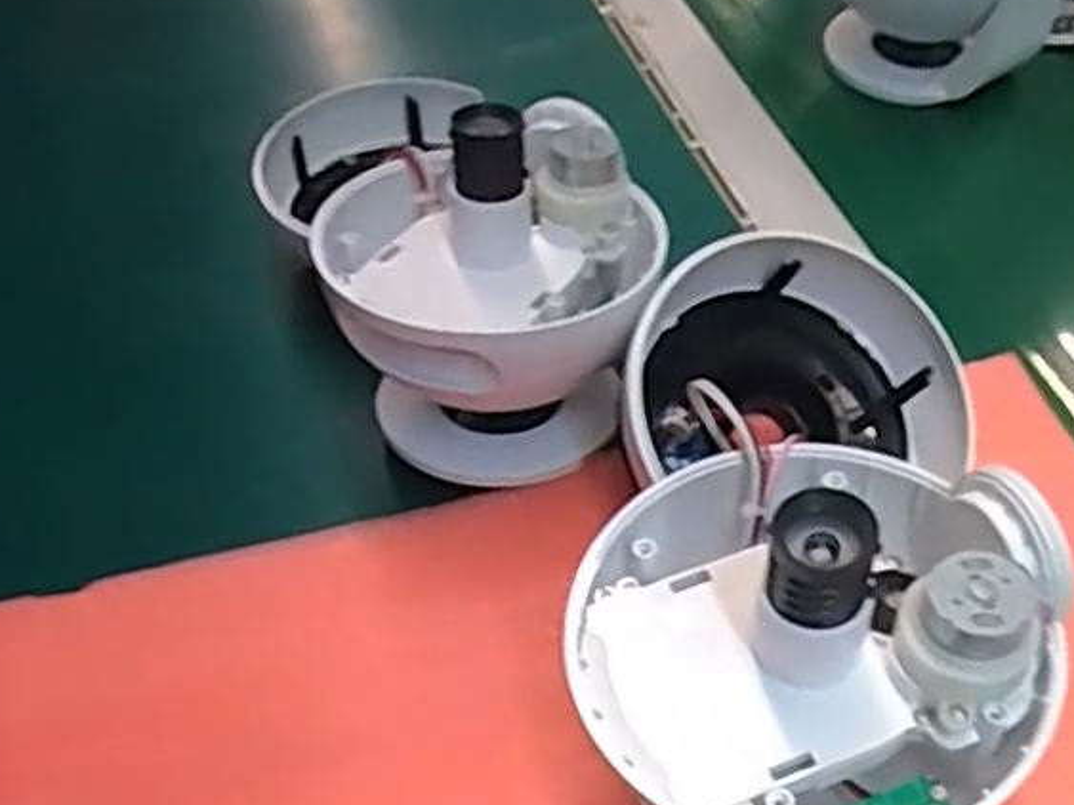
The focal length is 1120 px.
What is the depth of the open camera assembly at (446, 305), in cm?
39.9
